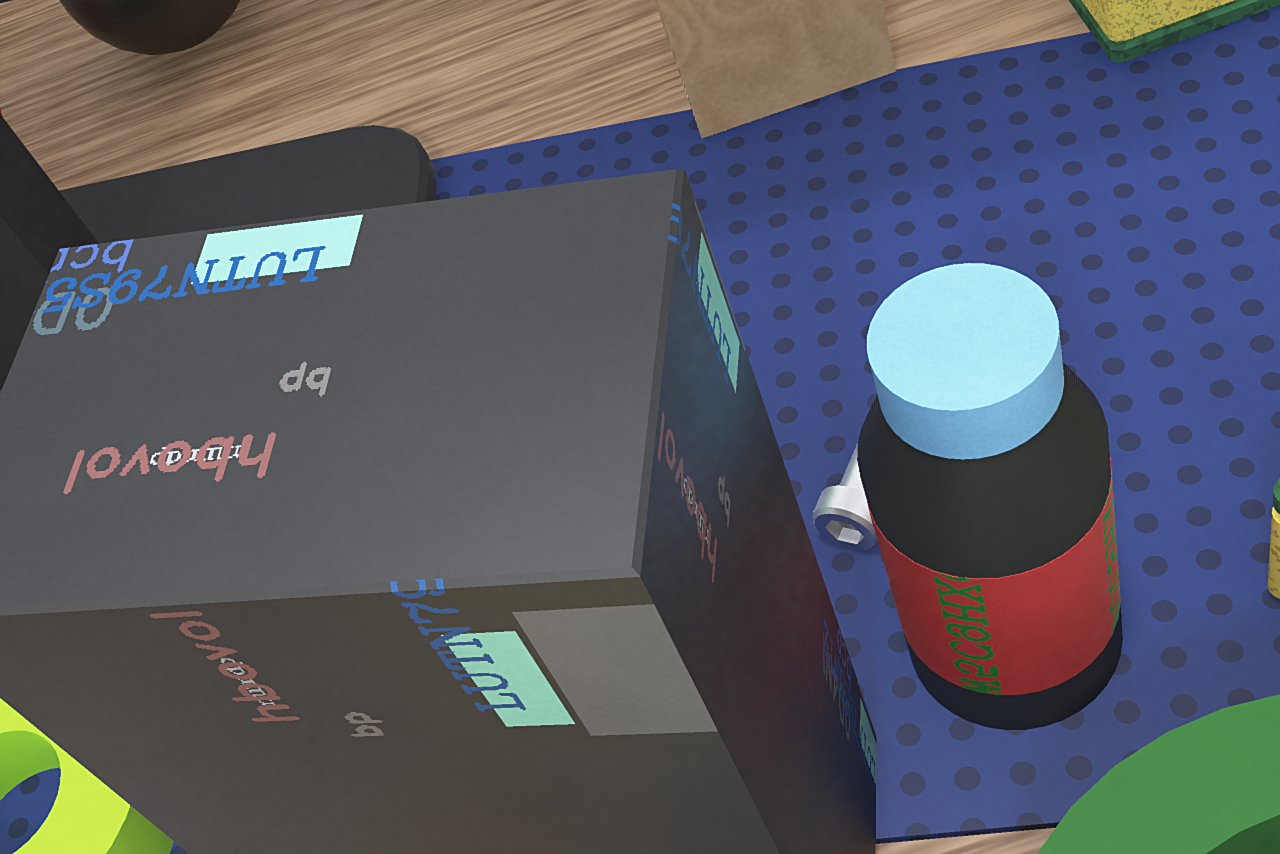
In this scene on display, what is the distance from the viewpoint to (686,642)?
18.4cm

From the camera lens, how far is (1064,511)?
26.6 centimetres

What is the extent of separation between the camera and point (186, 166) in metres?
0.482

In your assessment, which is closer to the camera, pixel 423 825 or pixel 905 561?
pixel 423 825

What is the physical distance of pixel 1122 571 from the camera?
1.093ft

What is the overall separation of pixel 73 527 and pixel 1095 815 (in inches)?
6.36

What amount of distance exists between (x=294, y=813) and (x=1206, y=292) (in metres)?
0.241

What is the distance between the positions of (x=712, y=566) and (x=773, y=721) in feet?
0.125

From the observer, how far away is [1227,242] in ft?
1.234

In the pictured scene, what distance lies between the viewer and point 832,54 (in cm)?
43.0

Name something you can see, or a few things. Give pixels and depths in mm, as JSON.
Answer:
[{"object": "bottle", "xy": [991, 498], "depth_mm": 263}]

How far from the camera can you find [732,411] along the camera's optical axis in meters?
0.219

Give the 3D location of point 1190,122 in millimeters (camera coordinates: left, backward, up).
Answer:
(-136, -401, 75)

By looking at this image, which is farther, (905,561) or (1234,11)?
(1234,11)

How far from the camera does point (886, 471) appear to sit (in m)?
0.272

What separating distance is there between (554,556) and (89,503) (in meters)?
0.061

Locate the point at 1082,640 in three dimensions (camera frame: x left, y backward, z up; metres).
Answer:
(-0.081, -0.298, -0.039)

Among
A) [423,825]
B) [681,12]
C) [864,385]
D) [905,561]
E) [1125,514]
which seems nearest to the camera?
[423,825]
